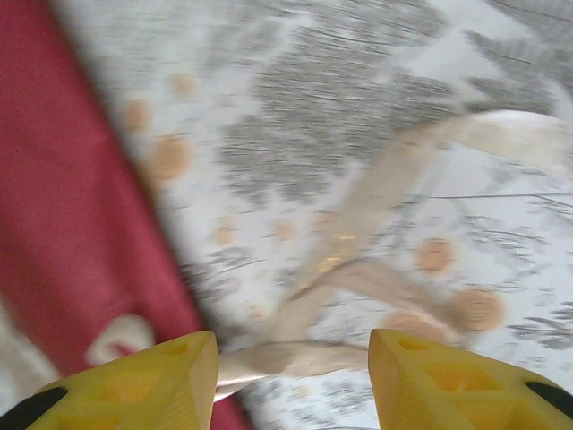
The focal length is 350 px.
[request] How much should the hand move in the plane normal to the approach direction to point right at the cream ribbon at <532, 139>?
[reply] Shift it 119 millimetres right and 33 millimetres up.
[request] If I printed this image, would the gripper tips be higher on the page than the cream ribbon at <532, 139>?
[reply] No.
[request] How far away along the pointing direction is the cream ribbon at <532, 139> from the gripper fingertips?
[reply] Looks like 99 millimetres.
